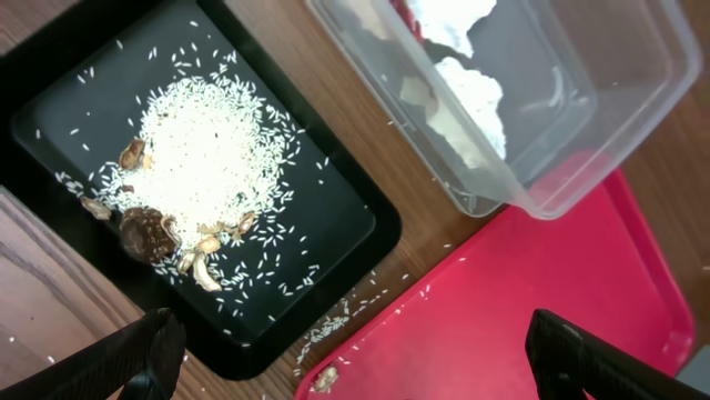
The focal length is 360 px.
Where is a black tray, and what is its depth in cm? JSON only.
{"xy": [341, 212], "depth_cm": 32.0}
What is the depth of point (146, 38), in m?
0.272
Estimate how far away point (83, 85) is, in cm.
26.6
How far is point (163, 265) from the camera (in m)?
0.288
